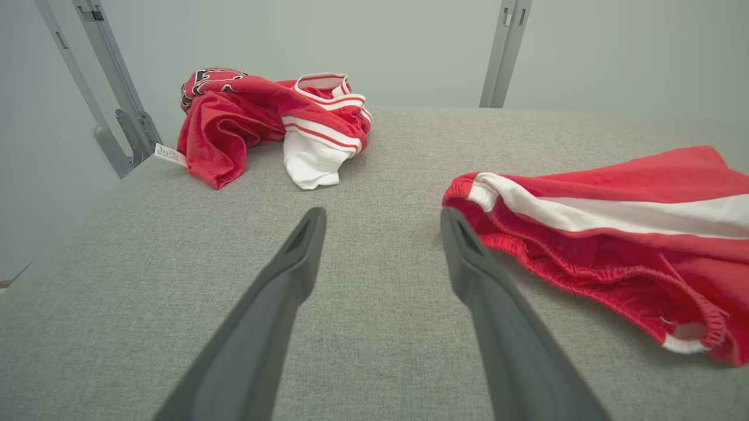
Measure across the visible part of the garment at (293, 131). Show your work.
True span ~ 19.0 cm
Opposite edges: (182, 126), (366, 135)
Span in pixels = sqrt((366 - 182)**2 + (135 - 126)**2) = 184 px
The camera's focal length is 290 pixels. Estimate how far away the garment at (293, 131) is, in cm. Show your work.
Distance = focal length * true span / span in pixels = 290 * 19.0 / 184 = 29.9 cm
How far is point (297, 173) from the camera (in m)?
0.271
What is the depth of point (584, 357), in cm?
16.5
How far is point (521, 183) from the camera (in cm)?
20.0
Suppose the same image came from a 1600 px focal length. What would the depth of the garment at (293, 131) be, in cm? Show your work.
Distance = focal length * true span / span in pixels = 1600 * 19.0 / 184 = 165.2 cm
